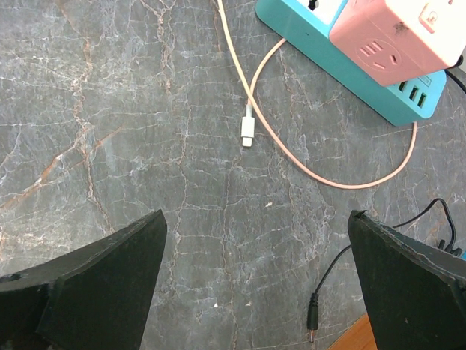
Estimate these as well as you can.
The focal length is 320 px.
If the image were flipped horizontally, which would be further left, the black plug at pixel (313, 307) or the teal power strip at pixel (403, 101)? the teal power strip
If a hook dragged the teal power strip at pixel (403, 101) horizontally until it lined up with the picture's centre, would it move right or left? left
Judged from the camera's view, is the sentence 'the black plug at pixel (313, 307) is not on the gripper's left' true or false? true
